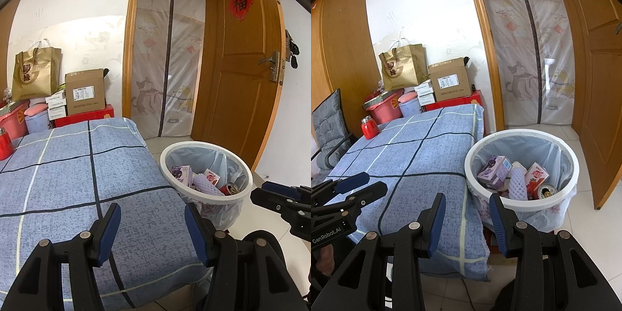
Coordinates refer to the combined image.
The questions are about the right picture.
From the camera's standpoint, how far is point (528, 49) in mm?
960

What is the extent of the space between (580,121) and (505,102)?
75.9 centimetres

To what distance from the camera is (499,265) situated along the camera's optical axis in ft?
1.71

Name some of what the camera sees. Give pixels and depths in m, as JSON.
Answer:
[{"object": "white round plastic bin", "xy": [520, 206], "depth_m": 0.199}, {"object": "opened red can", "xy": [546, 191], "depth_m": 0.252}, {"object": "pink strawberry carton", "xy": [536, 176], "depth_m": 0.332}, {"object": "steel cap", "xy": [367, 119], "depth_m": 0.572}, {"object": "white foam fruit sleeve", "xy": [517, 183], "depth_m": 0.284}, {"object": "purple drink carton", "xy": [495, 171], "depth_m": 0.317}]

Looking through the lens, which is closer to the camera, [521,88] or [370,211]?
[370,211]

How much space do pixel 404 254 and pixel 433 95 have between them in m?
1.02

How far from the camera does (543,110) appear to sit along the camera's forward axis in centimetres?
130.4

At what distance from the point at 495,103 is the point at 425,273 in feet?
3.70

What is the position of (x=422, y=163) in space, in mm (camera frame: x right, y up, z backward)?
(-107, -18, -344)

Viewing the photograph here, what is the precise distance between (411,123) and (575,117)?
4.803ft

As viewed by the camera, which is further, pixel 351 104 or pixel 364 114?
pixel 364 114

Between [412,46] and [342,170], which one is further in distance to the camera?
[412,46]

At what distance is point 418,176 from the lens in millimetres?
298

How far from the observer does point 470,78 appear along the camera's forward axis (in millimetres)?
999

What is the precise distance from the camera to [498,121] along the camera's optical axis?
3.861 ft

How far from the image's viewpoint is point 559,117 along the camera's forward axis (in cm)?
129.6

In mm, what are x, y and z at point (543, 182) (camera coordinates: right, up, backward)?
(186, -63, -316)

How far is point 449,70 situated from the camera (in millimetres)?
828
